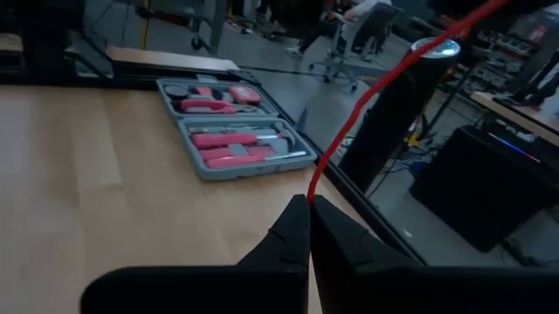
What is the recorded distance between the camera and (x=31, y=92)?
400mm

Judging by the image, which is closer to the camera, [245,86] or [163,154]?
[163,154]

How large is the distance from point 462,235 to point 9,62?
221.5 centimetres

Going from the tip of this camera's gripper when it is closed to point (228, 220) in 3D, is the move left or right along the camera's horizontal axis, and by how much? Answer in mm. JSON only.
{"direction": "left", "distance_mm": 75}

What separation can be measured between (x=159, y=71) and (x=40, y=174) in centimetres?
30.0

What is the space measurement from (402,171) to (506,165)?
2.479ft

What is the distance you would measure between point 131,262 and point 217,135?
0.22 m

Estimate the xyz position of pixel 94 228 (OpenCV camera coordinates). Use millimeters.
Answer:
(-186, 69, 278)

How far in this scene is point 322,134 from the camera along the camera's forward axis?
7.553 feet

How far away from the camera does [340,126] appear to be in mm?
2544

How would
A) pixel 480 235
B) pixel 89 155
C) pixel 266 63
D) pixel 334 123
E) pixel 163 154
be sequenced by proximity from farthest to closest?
pixel 266 63, pixel 334 123, pixel 480 235, pixel 163 154, pixel 89 155

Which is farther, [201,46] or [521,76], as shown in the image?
[521,76]

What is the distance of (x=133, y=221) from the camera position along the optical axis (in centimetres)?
29.7

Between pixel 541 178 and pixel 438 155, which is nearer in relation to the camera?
pixel 541 178

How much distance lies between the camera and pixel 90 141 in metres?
0.36

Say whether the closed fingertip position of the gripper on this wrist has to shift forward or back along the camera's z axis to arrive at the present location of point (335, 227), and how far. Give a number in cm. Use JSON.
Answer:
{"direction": "back", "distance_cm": 3.3}

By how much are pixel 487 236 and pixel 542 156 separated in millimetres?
623

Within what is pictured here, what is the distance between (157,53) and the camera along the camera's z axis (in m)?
0.63

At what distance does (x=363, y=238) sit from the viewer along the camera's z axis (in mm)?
70

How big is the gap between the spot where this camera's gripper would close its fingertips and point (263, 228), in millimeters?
252

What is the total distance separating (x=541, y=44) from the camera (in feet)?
12.29

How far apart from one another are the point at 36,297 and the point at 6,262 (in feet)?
0.14

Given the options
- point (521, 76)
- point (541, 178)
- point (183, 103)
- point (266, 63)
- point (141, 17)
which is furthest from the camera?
point (521, 76)

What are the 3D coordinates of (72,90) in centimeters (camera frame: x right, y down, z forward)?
(-32.5, -10.6, 43.5)

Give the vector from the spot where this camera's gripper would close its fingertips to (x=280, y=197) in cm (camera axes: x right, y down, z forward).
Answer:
(-1.2, 3.7, 29.4)

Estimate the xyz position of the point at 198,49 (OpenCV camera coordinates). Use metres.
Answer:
(-0.833, -1.094, 2.820)

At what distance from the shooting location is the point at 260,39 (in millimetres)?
3836
